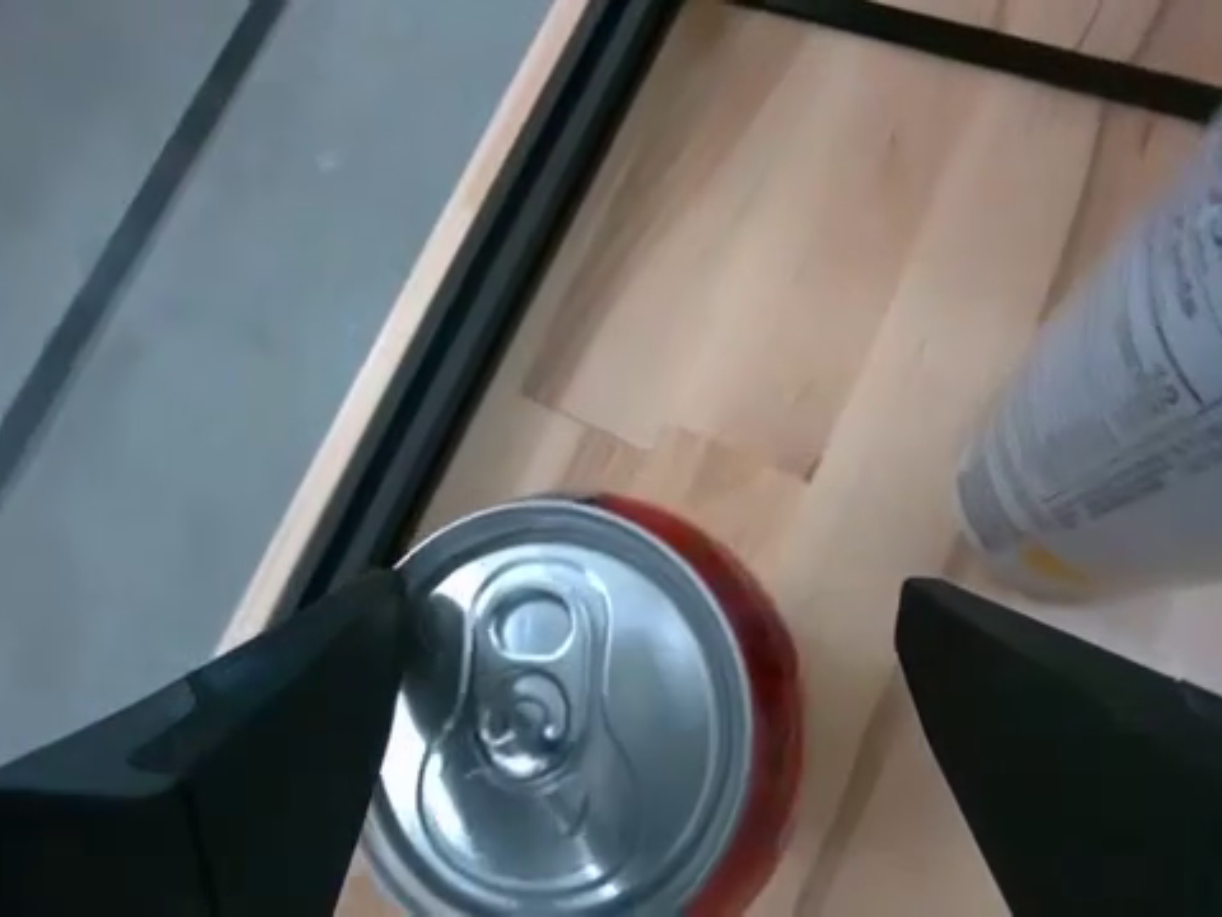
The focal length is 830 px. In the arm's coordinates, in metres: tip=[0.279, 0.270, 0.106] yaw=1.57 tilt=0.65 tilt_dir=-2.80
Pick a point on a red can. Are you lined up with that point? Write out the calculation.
Red can: at (586, 701)
Going straight down, the gripper lands at: (656, 610)
Offset right in the image ~ -0.006 m
Offset up in the image ~ -0.012 m
Image right, in the arm's axes = (cos(yaw), sin(yaw)) = (cos(1.57), sin(1.57)) = (0.001, 1.000)
Image up, in the arm's axes = (-sin(yaw), cos(yaw)) = (-1.000, 0.001)
Move = offset right * image right + offset up * image up = -0.006 * (0.001, 1.000) + (-0.012) * (-1.000, 0.001) = (0.012, -0.006) m
New position = tip + move = (0.279, 0.270) + (0.012, -0.006) = (0.291, 0.264) m
Distance to move = sqrt(0.012**2 + (-0.006)**2) = 0.013 m
Lined up (within 0.02 m)? 0.013 < 0.02, so yes
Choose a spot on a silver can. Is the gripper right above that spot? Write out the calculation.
Silver can: at (1197, 304)
Going straight down, the gripper lands at: (656, 610)
Offset right in the image ~ 0.062 m
Offset up in the image ~ 0.028 m
Image right, in the arm's axes = (cos(yaw), sin(yaw)) = (cos(1.57), sin(1.57)) = (0.001, 1.000)
Image up, in the arm's axes = (-sin(yaw), cos(yaw)) = (-1.000, 0.001)
Move = offset right * image right + offset up * image up = 0.062 * (0.001, 1.000) + 0.028 * (-1.000, 0.001) = (-0.028, 0.062) m
New position = tip + move = (0.279, 0.270) + (-0.028, 0.062) = (0.251, 0.332) m
Distance to move = sqrt((-0.028)**2 + 0.062**2) = 0.068 m
Lined up (within 0.02 m)? 0.068 >= 0.02, so no
